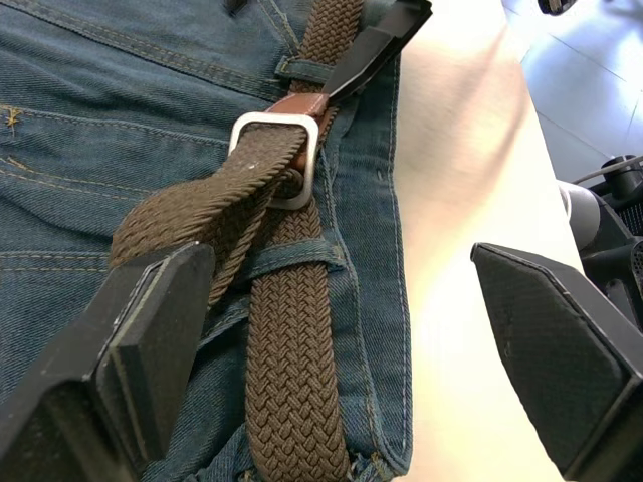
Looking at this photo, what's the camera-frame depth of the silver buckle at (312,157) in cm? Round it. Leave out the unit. 16
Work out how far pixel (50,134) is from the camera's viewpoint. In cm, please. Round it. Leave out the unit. 16
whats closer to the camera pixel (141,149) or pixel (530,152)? pixel (141,149)
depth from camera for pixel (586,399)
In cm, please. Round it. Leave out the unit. 6
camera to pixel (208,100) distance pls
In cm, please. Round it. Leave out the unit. 19
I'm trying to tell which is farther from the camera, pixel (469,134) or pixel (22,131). pixel (469,134)
